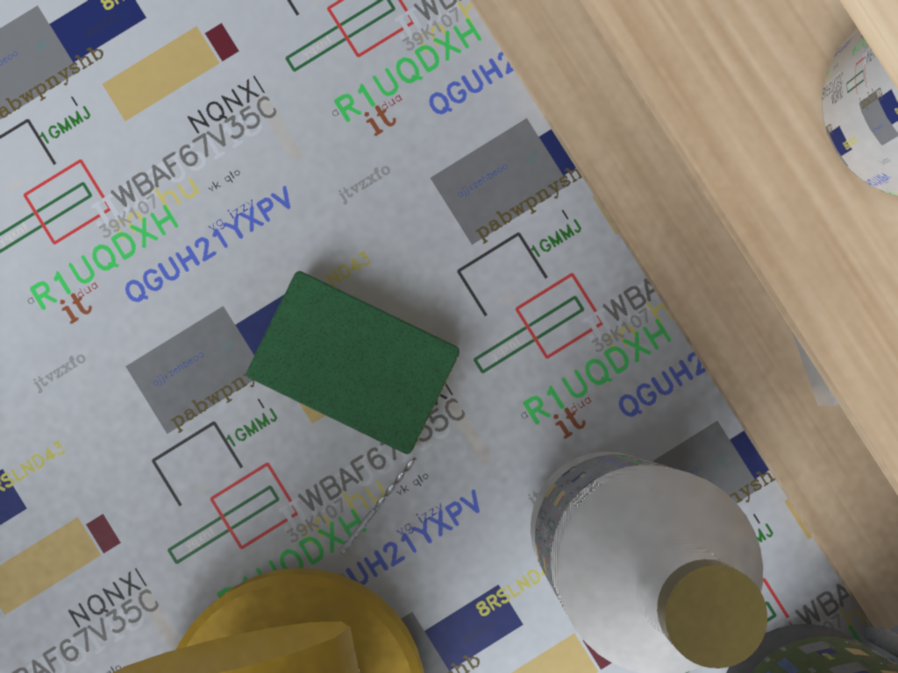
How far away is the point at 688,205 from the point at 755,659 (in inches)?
8.69

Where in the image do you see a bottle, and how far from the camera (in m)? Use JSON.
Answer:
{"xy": [651, 563], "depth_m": 0.488}

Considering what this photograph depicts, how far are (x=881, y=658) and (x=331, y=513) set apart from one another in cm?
26.7

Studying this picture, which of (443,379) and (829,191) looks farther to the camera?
(443,379)

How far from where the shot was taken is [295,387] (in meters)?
0.707

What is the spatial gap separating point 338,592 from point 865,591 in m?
0.255

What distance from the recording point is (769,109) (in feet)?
1.707

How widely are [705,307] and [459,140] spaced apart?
0.147 metres

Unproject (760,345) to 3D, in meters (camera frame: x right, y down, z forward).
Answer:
(0.153, 0.005, 0.730)

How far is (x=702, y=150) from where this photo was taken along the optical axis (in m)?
0.520

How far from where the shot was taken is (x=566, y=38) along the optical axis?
0.736 meters

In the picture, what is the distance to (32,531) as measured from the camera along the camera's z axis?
2.416ft

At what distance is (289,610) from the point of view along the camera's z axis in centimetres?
70.0

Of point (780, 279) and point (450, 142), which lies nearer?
point (780, 279)

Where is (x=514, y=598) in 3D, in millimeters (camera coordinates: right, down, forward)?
(32, 129, 735)

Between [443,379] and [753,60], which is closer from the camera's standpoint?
[753,60]

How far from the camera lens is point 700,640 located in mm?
436

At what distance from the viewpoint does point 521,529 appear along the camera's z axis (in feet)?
2.417
